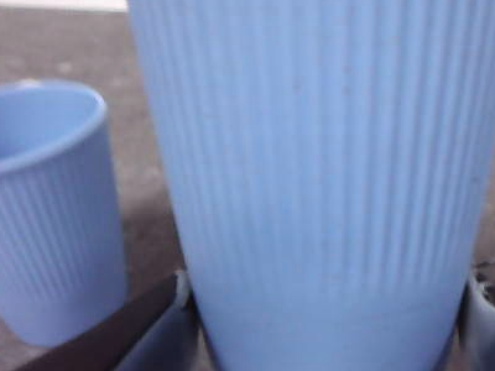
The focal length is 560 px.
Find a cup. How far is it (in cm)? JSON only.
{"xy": [22, 204], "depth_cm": 21.3}
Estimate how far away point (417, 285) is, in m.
0.09
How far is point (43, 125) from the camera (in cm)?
26.9
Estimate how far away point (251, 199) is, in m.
0.08
